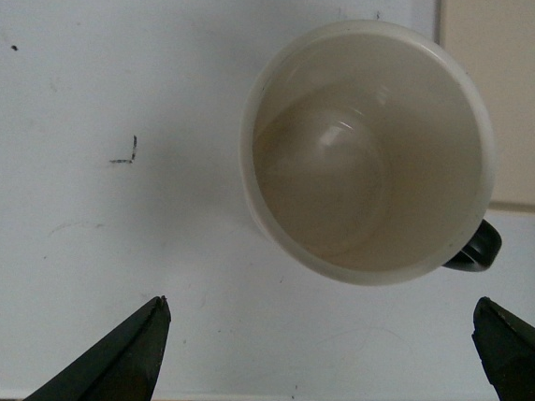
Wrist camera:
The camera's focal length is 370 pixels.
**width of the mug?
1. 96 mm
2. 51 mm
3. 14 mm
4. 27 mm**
1.

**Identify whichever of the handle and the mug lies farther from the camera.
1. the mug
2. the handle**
1.

